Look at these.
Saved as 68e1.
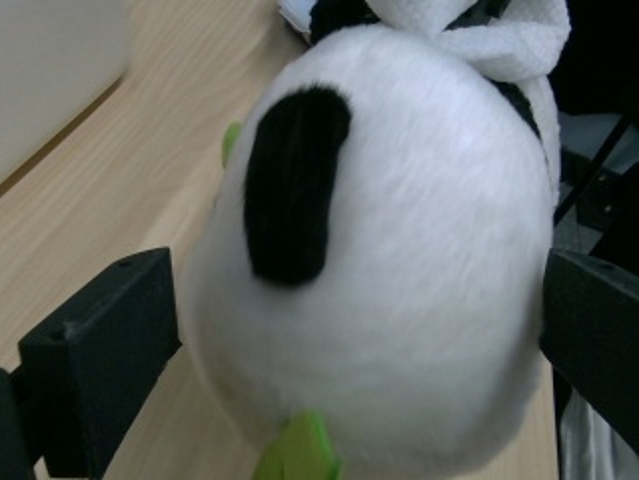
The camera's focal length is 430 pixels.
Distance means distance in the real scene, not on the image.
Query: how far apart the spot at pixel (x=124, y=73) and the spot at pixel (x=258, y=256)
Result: About 290mm
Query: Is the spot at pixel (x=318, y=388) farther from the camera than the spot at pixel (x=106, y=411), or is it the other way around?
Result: The spot at pixel (x=318, y=388)
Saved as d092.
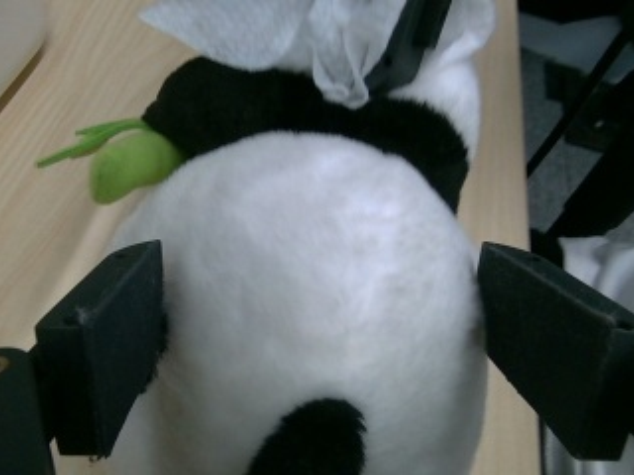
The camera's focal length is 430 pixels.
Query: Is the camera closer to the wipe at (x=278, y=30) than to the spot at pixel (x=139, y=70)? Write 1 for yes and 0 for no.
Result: 1
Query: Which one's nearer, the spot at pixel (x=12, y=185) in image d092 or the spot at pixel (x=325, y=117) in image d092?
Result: The spot at pixel (x=325, y=117) in image d092
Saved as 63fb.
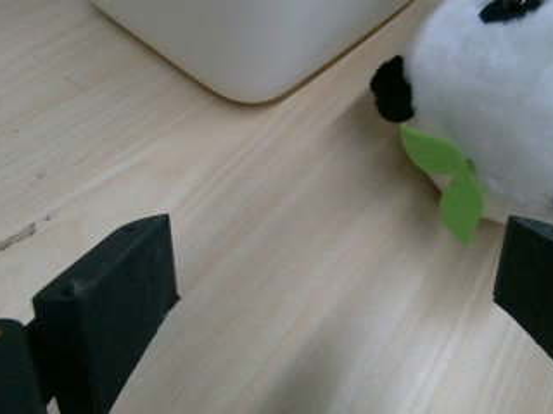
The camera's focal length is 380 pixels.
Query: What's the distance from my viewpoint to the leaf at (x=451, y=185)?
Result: About 166mm
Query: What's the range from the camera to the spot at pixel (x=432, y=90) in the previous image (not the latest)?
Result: About 136mm
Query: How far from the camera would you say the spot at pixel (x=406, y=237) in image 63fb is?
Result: About 190mm
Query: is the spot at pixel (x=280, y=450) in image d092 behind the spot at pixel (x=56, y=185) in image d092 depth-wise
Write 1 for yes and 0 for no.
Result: 0
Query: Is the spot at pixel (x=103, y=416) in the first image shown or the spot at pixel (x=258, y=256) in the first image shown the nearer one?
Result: The spot at pixel (x=103, y=416) in the first image shown
